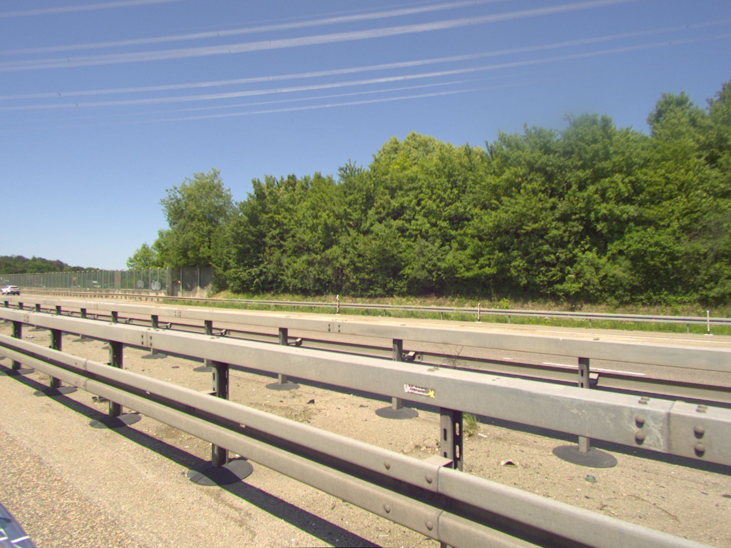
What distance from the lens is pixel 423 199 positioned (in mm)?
35120

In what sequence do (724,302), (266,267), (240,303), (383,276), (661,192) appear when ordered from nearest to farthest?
(724,302) → (661,192) → (383,276) → (240,303) → (266,267)

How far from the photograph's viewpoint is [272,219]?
1652 inches

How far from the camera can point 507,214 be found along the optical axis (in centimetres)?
3022

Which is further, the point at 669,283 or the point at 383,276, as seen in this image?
the point at 383,276

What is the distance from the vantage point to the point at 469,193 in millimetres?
34393

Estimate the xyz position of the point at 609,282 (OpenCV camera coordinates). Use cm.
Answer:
(1419, 51, 2731)

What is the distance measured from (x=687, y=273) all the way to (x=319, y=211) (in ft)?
86.6

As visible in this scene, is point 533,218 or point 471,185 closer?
point 533,218

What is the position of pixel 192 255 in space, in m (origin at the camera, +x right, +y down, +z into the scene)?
(-18.38, -1.94, 47.50)

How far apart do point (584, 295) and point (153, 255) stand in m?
53.2

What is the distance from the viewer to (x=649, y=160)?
93.7 feet

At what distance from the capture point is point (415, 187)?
36587 millimetres

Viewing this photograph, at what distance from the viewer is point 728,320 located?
2098 cm

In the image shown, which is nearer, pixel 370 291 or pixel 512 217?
pixel 512 217

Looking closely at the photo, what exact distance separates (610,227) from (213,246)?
119 feet

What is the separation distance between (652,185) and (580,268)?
8.13 m

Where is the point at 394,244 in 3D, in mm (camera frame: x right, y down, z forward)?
(2157, -2177, 34491)

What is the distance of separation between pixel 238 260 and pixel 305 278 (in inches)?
328

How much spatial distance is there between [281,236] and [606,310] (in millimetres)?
27120

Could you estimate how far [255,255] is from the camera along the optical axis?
4195 centimetres

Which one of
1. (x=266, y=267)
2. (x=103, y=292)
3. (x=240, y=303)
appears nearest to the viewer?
(x=240, y=303)

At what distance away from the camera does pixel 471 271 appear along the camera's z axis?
102 feet
